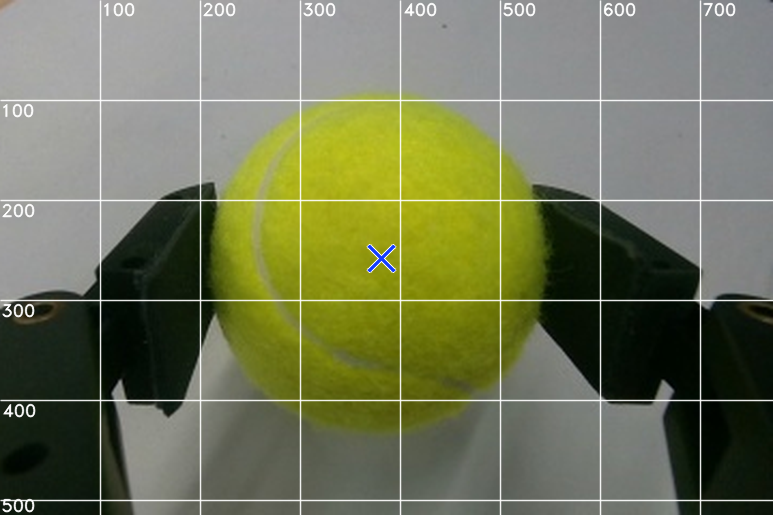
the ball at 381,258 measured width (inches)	2.7
